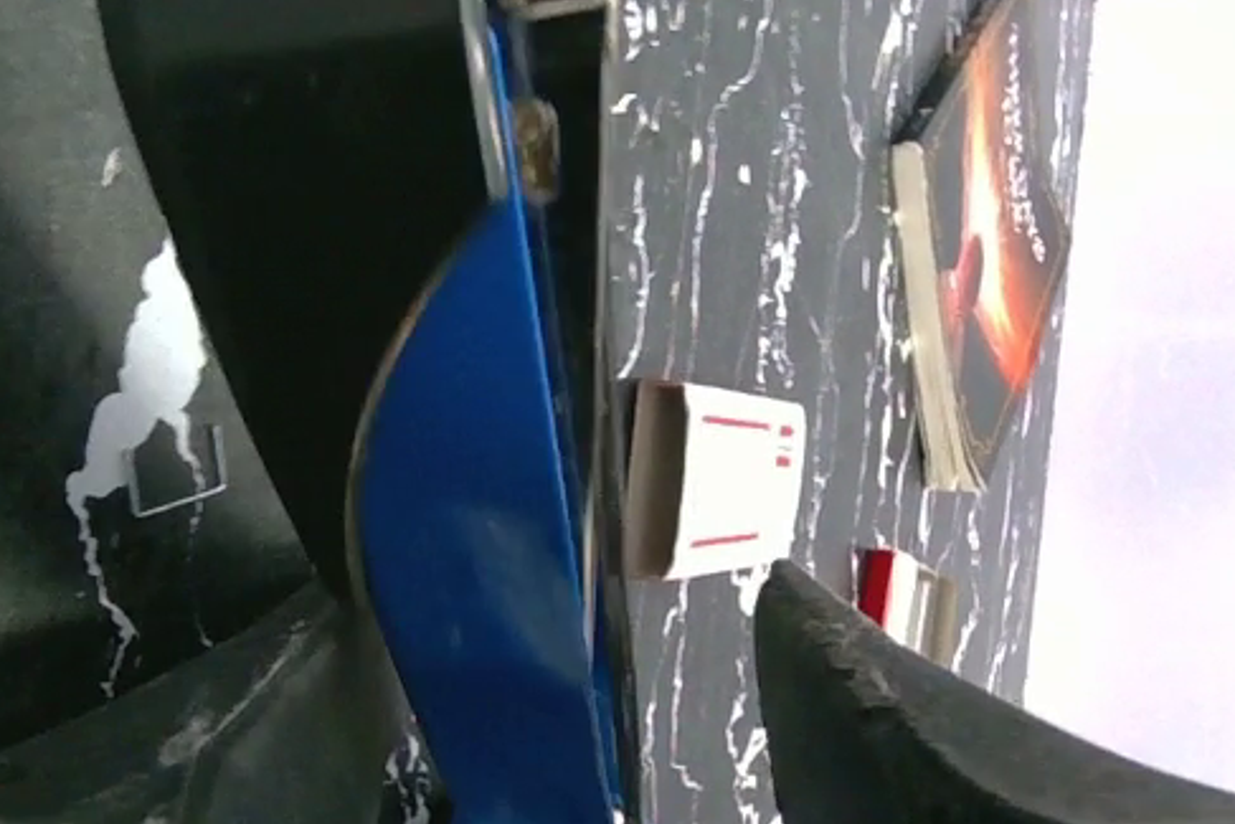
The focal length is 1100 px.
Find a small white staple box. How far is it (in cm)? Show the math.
Pixel: (716, 439)
Endpoints: (709, 574), (722, 389)
Apparent size = sqrt((722 - 709)**2 + (574 - 389)**2) = 185 px
Real size ~ 3.8 cm
Distance = focal length * real size / apparent size = 1100 * 3.8 / 185 = 22.6 cm
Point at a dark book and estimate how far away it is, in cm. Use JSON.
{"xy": [977, 216], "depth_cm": 43.1}
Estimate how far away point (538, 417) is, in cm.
8.5
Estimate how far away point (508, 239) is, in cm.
7.6
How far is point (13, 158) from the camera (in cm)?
10.4
